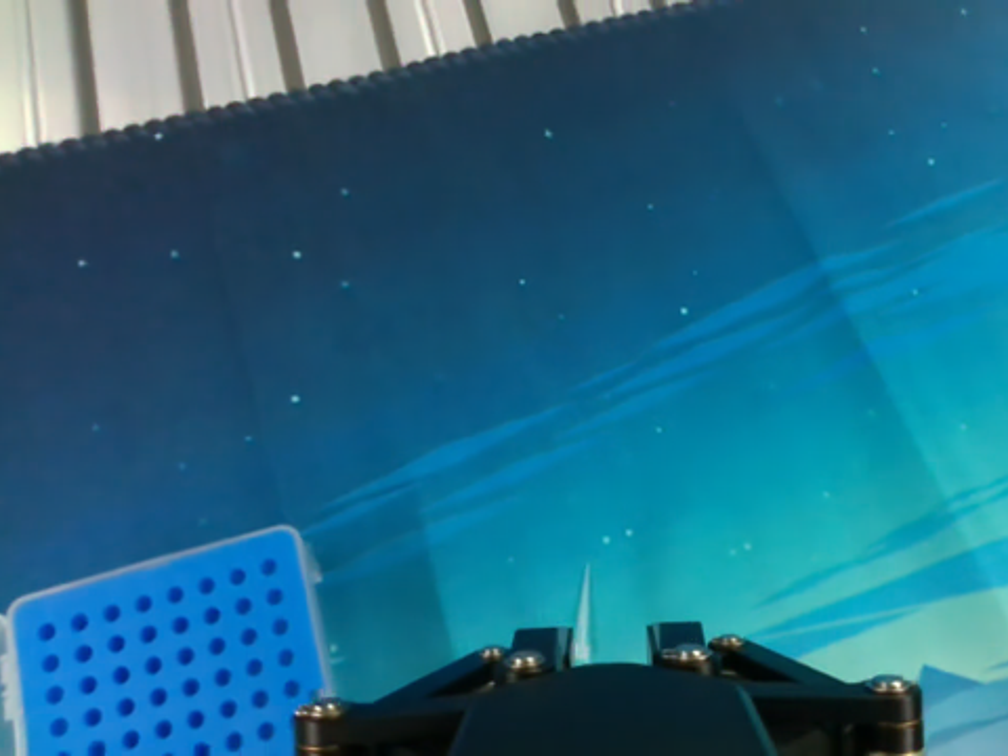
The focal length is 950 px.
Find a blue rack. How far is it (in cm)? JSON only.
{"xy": [169, 652], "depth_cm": 27.2}
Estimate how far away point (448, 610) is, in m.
0.317
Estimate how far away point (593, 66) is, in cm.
40.6
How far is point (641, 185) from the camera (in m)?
0.386
